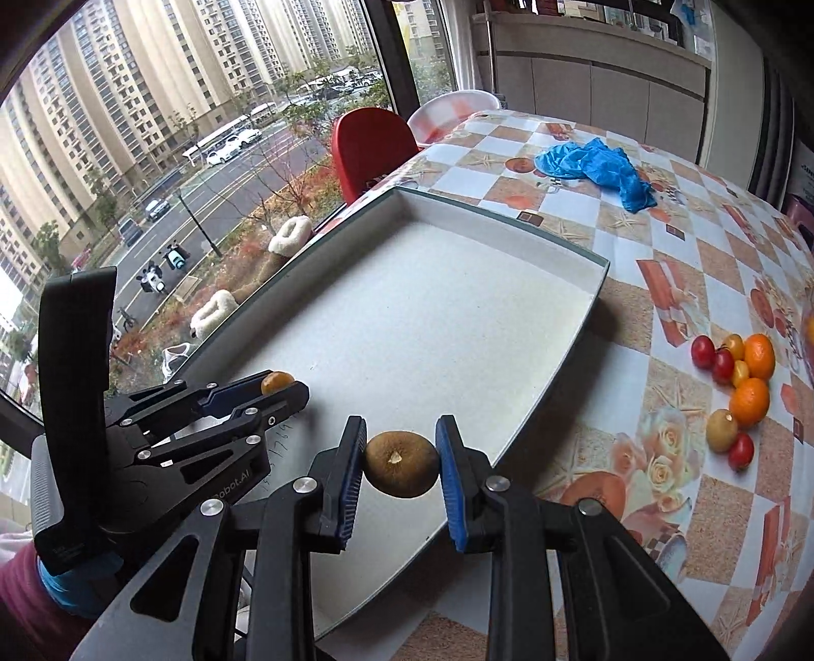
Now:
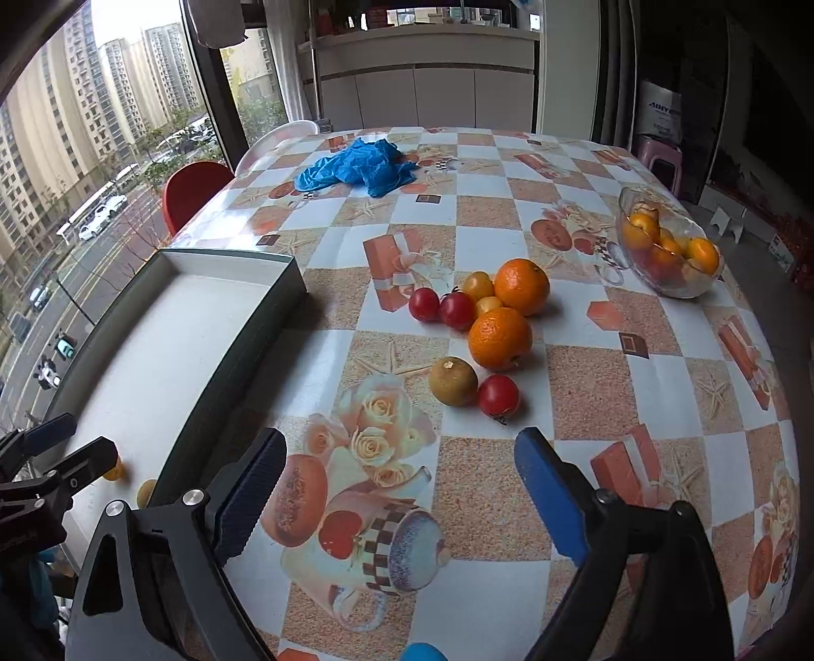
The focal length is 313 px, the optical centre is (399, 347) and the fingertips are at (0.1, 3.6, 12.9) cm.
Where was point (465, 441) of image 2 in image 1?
[713, 481]
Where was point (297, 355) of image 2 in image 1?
[601, 365]
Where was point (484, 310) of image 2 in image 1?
[739, 372]
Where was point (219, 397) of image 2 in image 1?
[548, 394]
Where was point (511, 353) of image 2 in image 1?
[757, 418]
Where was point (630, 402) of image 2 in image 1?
[789, 476]
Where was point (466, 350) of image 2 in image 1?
[725, 402]
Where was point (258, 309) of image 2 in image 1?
[590, 309]
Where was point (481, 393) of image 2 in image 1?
[735, 446]
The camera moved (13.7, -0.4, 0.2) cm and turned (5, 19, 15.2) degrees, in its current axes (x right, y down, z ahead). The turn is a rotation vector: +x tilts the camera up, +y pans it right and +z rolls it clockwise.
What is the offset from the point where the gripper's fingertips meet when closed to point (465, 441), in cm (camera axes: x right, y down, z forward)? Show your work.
Same point in image 1: (713, 481)
Lens distortion: too large to triangulate
Depth by eye ≈ 15.9 cm
Right of the camera ≈ 3.5 cm
Down from the camera ≈ 5.0 cm
Offset = (right, down, depth) - fingertips = (3.5, 5.0, 15.9) - (0.1, 3.6, 12.9) = (3.4, 1.4, 3.0) cm
Between the fingers? no
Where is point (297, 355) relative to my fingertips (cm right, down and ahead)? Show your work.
Same point in image 1: (601, 365)
Lens distortion: too large to triangulate
Depth by eye ≈ 20.3 cm
Right of the camera ≈ -6.8 cm
Down from the camera ≈ 0.6 cm
Offset = (right, down, depth) - fingertips = (-6.8, 0.6, 20.3) - (0.1, 3.6, 12.9) = (-6.9, -3.0, 7.4) cm
Between the fingers? no
